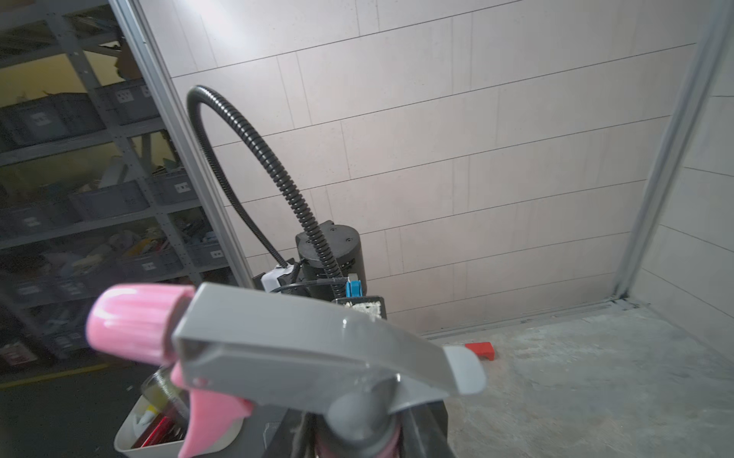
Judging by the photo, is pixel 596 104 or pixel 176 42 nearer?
pixel 176 42

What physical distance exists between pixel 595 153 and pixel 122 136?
2.171 m

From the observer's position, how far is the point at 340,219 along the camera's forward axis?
0.627m

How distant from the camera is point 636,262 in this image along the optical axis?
0.671 meters

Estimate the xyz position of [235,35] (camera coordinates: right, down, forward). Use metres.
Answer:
(-0.217, -0.352, 0.465)

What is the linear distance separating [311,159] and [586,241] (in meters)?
0.724

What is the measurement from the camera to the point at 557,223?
644 millimetres

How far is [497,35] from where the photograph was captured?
474 mm

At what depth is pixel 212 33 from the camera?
46.3 cm

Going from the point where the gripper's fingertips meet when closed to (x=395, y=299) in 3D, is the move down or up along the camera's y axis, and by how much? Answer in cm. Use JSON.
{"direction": "down", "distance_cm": 10.1}

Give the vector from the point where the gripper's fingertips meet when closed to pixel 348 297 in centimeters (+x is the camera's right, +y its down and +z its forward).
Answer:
(-0.6, -1.9, 6.6)

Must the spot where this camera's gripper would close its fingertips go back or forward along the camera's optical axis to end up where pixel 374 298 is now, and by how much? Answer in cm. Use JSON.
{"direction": "forward", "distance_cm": 6.1}

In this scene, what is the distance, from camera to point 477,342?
667mm

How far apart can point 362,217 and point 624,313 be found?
27.96 inches

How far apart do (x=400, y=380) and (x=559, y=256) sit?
81.4 cm

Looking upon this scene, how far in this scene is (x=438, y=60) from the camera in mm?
490

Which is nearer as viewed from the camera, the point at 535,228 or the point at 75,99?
the point at 535,228

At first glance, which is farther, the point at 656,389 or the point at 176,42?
the point at 656,389

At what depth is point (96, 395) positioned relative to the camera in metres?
1.877

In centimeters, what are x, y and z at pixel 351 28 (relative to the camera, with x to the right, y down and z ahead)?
(-0.7, -36.4, 46.6)

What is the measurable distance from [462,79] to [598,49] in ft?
0.831

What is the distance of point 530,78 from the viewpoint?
1.655ft

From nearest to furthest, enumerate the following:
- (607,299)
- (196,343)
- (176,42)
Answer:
1. (196,343)
2. (176,42)
3. (607,299)

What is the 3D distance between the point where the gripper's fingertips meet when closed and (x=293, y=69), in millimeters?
548

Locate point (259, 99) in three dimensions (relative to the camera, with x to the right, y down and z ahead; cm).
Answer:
(-19.2, -26.7, 51.1)

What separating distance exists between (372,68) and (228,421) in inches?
21.78

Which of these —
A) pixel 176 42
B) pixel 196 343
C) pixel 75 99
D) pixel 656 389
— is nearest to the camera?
pixel 196 343
